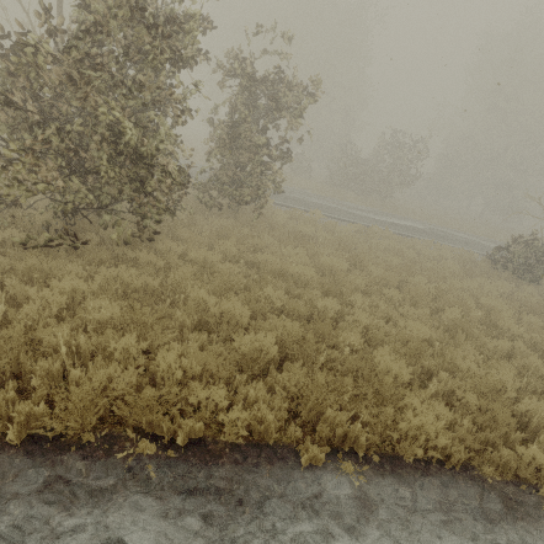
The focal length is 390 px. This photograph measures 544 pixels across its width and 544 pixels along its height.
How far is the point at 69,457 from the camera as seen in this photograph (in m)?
3.80

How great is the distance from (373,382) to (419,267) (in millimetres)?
9113

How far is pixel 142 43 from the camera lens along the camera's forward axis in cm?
680

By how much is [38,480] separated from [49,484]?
112mm

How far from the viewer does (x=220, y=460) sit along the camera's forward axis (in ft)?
13.4

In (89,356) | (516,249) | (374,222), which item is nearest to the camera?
(89,356)

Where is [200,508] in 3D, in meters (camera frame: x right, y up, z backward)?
(-0.68, -2.26, -3.56)

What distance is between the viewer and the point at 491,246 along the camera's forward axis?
22684mm

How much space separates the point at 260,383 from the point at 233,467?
124 centimetres

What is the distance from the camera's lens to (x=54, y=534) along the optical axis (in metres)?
3.14

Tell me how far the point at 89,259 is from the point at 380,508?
6.38 m

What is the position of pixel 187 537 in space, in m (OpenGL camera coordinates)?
(-0.75, -2.37, -3.31)

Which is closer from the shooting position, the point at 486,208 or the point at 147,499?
the point at 147,499

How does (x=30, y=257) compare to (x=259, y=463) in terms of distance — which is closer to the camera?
(x=259, y=463)

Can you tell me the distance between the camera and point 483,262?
15416 millimetres

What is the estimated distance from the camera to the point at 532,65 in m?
34.9

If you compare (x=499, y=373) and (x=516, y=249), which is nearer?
(x=499, y=373)

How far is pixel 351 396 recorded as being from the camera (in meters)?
4.91

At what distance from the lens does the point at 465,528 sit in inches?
154

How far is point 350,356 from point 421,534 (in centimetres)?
281

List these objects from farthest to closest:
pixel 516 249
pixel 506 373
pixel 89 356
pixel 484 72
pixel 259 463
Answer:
pixel 484 72
pixel 516 249
pixel 506 373
pixel 89 356
pixel 259 463
